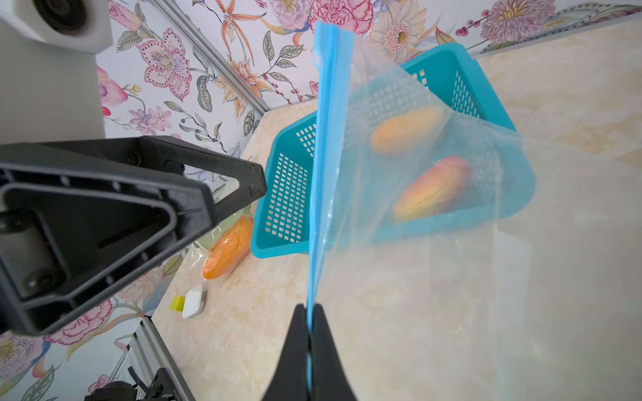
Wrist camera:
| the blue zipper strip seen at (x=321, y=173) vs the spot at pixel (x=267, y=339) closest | The blue zipper strip seen at (x=321, y=173) |
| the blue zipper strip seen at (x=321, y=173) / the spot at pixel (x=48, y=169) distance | 86 millimetres |
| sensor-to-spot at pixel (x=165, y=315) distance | 593 millimetres |
